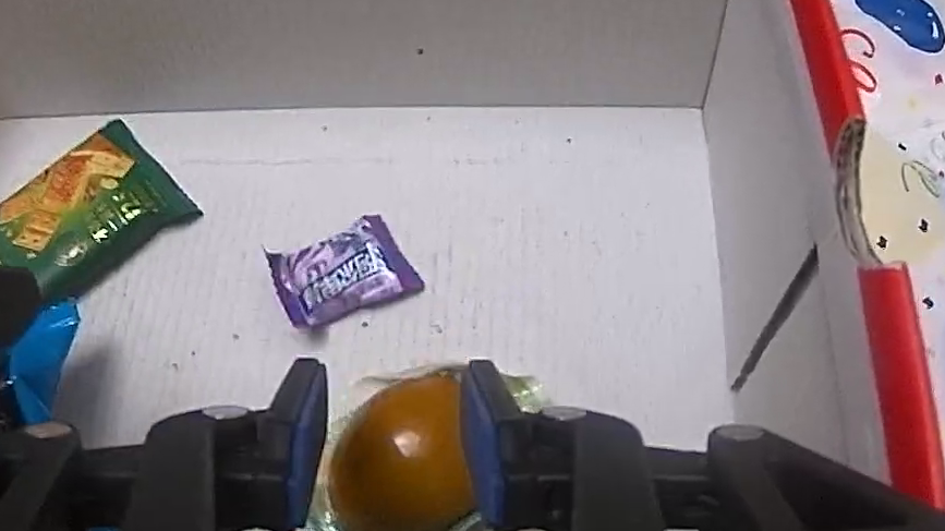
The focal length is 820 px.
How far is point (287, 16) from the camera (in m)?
0.247
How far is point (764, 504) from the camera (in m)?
0.071
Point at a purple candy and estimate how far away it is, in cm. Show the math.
Pixel: (354, 270)
Opposite edges: (278, 296), (399, 250)
Apparent span = sqrt((399 - 278)^2 + (296 - 250)^2) = 129 px
Physical span: about 3.8 cm
Distance = focal length * physical span / apparent span = 820 * 3.8 / 129 = 24.2 cm
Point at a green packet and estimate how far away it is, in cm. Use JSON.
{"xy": [106, 196], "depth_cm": 25.6}
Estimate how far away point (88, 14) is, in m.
0.251
